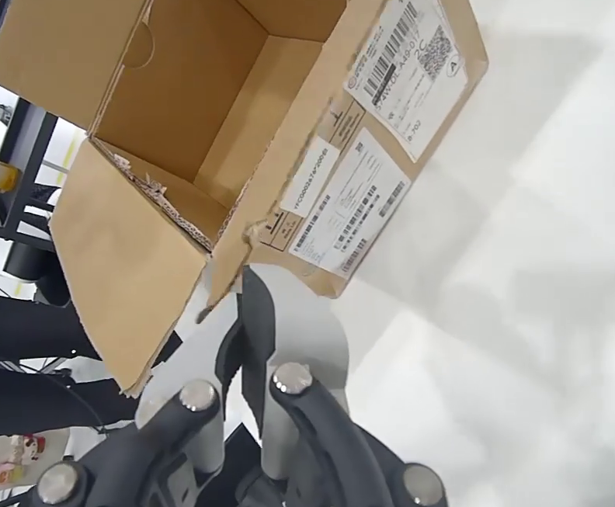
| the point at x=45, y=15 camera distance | 360 mm |
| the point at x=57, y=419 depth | 778 mm |
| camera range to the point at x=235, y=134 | 492 mm |
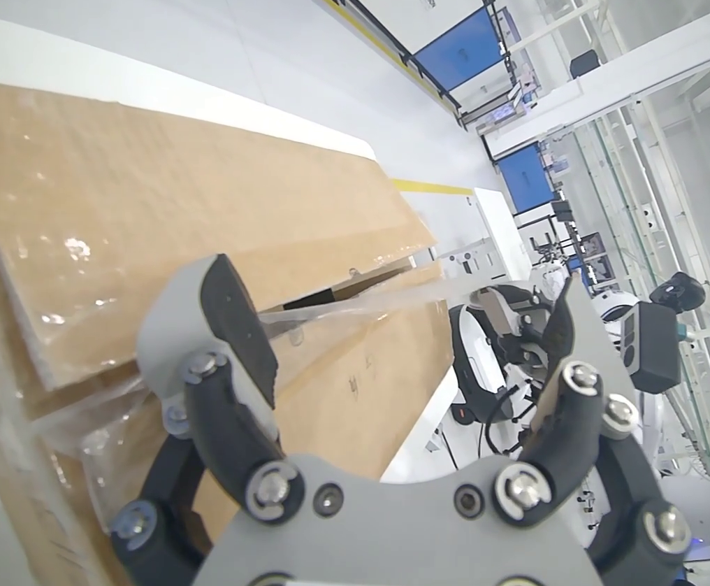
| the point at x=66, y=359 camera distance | 99 mm |
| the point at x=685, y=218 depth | 4556 mm |
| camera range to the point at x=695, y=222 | 4484 mm |
